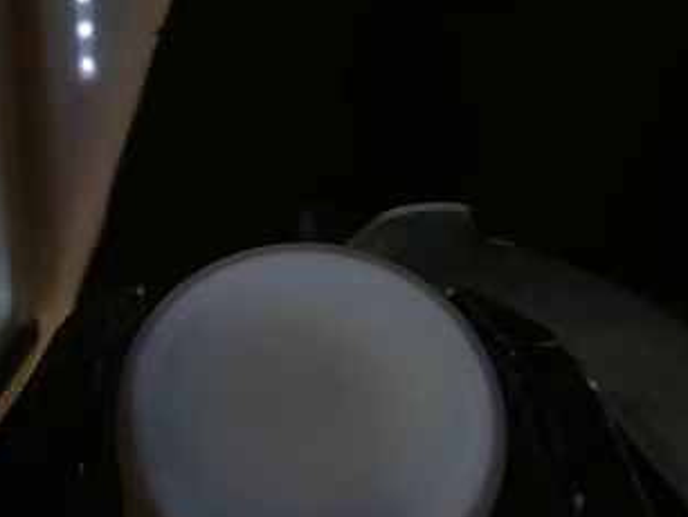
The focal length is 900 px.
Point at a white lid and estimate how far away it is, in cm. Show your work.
Pixel: (313, 403)
Opposite edges: (132, 441), (498, 396)
Size in pixels = sqrt((498 - 132)^2 + (441 - 396)^2) = 369 px
True size: about 3.4 cm
Depth = focal length * true size / size in pixels = 900 * 3.4 / 369 = 8.3 cm
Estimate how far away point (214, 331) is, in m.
0.082
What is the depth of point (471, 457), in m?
0.082
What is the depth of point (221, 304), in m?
0.086
